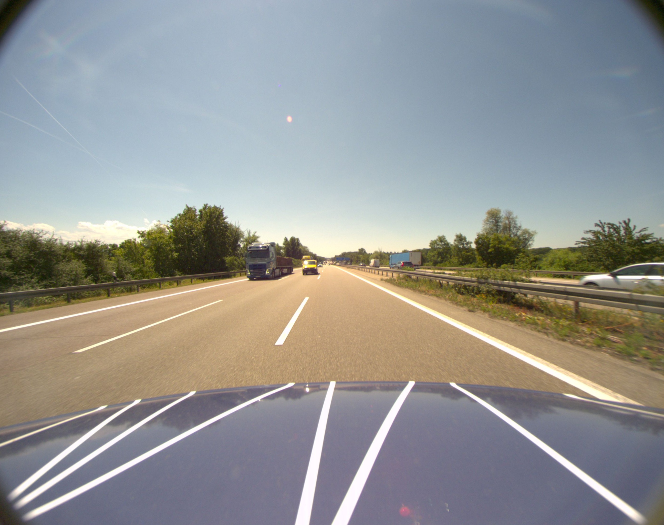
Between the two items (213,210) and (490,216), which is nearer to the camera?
(213,210)

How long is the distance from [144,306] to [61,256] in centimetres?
1029

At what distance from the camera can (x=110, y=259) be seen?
734 inches

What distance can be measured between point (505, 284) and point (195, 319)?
9.84 metres

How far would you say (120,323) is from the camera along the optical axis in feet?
23.6

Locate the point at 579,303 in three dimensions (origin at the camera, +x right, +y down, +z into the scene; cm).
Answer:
(530, 83, 502)

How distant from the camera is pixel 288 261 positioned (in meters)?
34.5

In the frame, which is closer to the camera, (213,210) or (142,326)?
(142,326)

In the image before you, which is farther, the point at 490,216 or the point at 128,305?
the point at 490,216

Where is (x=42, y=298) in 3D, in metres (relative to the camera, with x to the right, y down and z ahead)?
(-12.21, 1.38, 9.79)

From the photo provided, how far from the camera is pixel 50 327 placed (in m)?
6.95

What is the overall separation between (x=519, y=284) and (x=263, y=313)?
8.17 m

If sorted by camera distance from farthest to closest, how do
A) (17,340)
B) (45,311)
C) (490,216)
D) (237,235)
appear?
(237,235), (490,216), (45,311), (17,340)

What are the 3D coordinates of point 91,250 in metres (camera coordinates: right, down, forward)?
(-16.27, -1.01, 15.70)

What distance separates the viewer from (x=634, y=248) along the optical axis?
27.1 meters

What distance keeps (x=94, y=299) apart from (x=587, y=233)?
163 ft

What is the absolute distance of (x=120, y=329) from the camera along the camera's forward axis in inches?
257

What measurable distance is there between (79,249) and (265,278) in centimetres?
1288

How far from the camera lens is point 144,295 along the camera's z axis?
13.8m

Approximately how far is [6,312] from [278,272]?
18.4 m

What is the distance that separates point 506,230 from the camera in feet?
137

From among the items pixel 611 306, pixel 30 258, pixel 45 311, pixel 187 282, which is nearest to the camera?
pixel 611 306

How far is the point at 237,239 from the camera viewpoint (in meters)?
52.1
